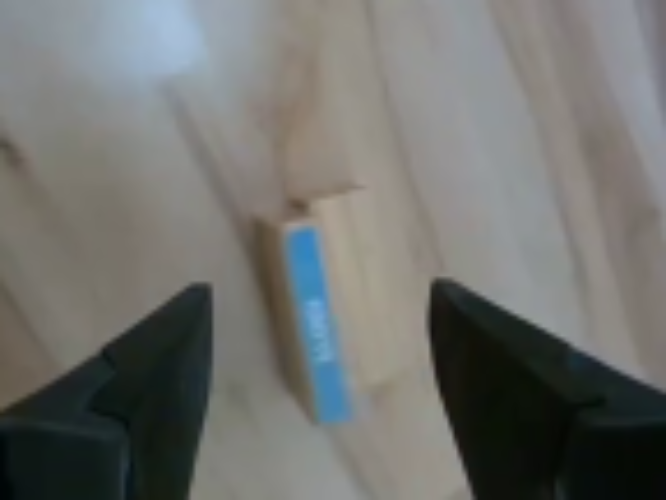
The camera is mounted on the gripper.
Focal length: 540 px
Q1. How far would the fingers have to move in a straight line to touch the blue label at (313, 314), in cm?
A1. 7.8

